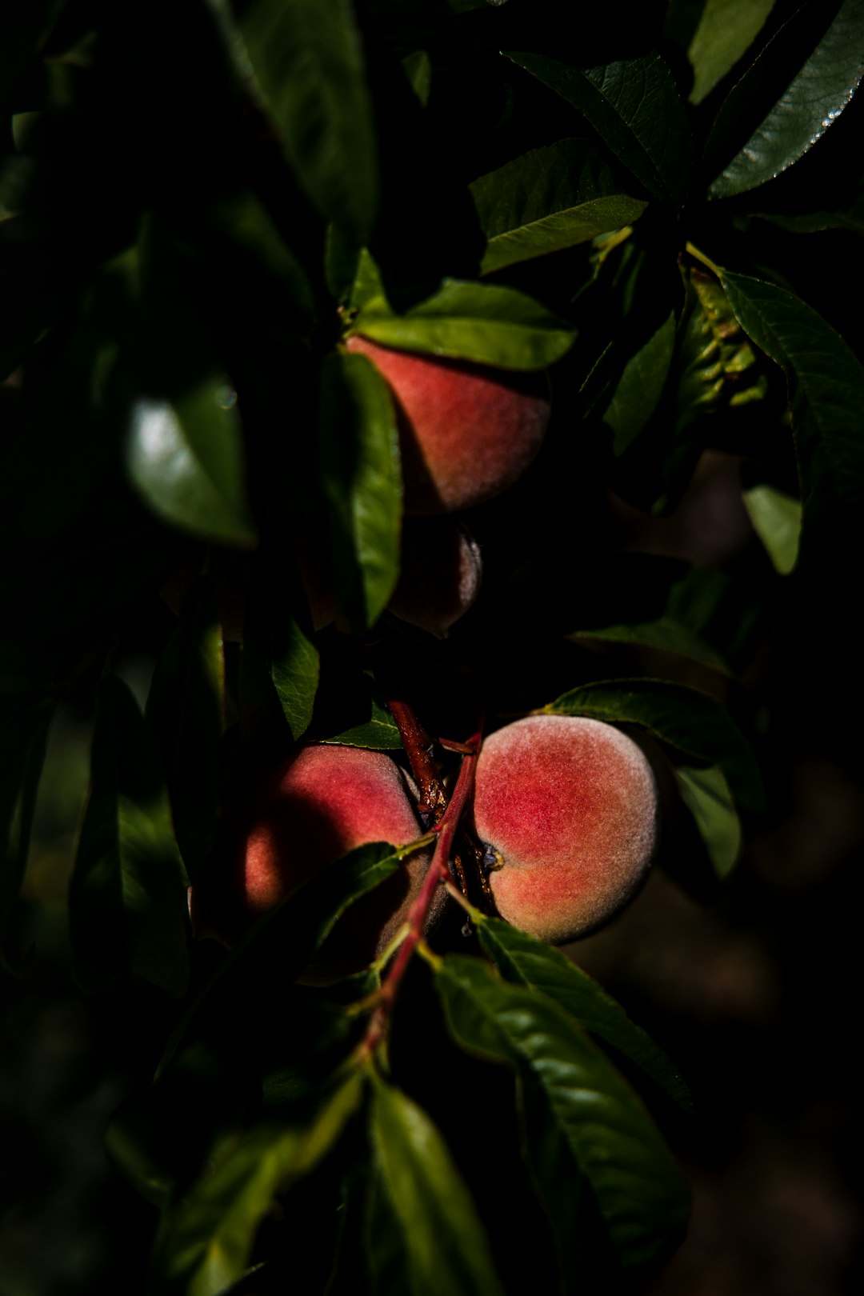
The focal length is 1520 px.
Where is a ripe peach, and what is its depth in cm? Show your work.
Position in the image: (311, 842)
Opposite edges: (197, 934), (407, 777)
Span in pixels = sqrt((407 - 197)**2 + (934 - 777)**2) = 262 px
Actual span ~ 7.7 cm
Distance = focal length * actual span / span in pixels = 1520 * 7.7 / 262 = 44.7 cm
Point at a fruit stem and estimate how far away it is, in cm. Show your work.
Position in the image: (422, 900)
Opposite edges: (368, 1053), (479, 736)
Span in pixels = sqrt((479 - 368)**2 + (1053 - 736)**2) = 336 px
Actual span ~ 9.0 cm
Distance = focal length * actual span / span in pixels = 1520 * 9.0 / 336 = 40.7 cm
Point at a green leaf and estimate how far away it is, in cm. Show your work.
Position in the image: (129, 859)
Opposite edges: (115, 678), (134, 974)
Span in pixels = sqrt((134 - 115)**2 + (974 - 678)**2) = 297 px
Actual span ~ 8.0 cm
Distance = focal length * actual span / span in pixels = 1520 * 8.0 / 297 = 40.9 cm
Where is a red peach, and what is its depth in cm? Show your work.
Position in the image: (565, 822)
Opposite edges: (560, 716), (570, 938)
Span in pixels = sqrt((570 - 560)**2 + (938 - 716)**2) = 222 px
Actual span ~ 7.0 cm
Distance = focal length * actual span / span in pixels = 1520 * 7.0 / 222 = 47.9 cm
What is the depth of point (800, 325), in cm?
44.3
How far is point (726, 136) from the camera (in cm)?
45.9
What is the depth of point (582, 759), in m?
0.48
